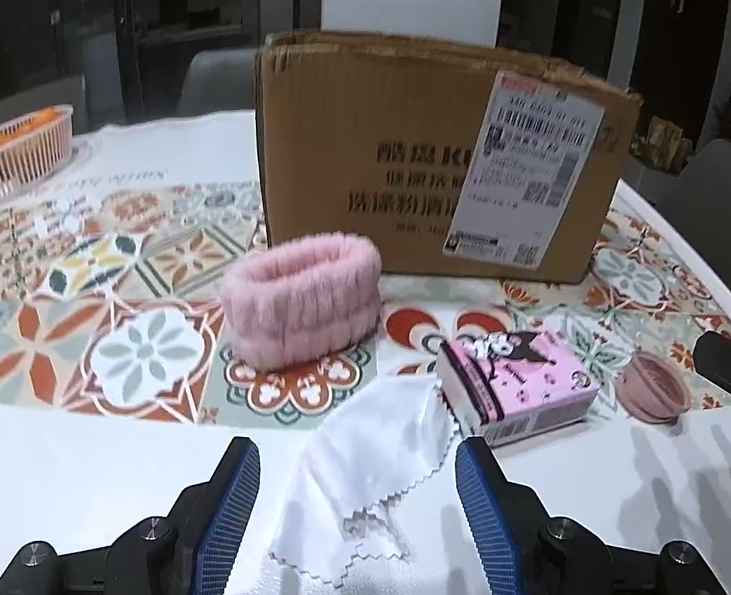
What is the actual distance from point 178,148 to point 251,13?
49.07 inches

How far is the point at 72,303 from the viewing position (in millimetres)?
258

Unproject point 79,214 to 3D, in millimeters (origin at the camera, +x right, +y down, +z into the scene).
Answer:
(-291, -92, 366)

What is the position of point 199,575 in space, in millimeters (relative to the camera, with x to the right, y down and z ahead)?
(-31, 51, 64)

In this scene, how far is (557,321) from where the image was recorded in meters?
0.27

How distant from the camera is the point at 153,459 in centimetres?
17.3

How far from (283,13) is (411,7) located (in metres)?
0.44

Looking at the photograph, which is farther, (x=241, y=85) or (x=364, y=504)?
(x=241, y=85)

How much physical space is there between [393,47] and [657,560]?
36.4 centimetres

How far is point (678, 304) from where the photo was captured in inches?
11.80

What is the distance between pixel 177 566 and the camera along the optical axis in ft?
0.21

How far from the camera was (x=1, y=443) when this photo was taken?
163 millimetres

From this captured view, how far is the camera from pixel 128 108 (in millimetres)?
1400

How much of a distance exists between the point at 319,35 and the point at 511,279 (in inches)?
9.75

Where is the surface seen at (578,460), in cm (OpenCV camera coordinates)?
(10.7, 7.9, 18.5)

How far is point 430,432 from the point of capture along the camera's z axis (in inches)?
7.34

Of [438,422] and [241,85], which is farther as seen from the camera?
[241,85]

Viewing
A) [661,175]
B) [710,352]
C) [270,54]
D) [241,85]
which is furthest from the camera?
[661,175]

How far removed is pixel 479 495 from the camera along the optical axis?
3.71 inches

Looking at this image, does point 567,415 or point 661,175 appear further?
point 661,175

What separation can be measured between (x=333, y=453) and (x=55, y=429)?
0.496 ft

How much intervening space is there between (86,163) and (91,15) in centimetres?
307.6

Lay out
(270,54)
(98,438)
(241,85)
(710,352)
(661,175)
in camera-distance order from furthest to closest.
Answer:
(661,175), (241,85), (270,54), (98,438), (710,352)
